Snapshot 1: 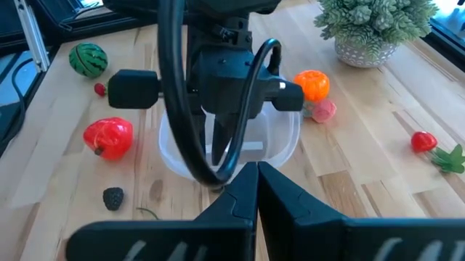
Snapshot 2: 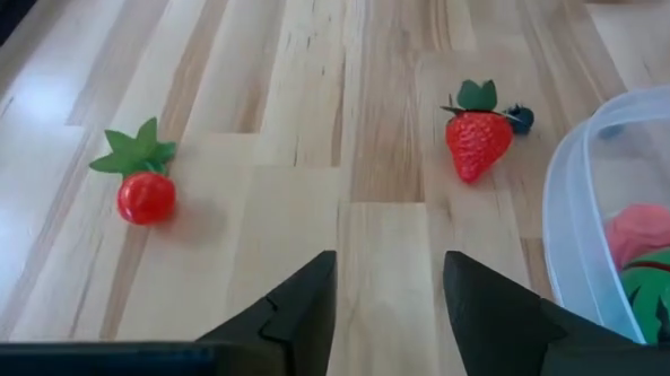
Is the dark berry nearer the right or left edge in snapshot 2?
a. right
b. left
a
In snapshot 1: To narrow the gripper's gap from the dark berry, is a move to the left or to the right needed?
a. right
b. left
b
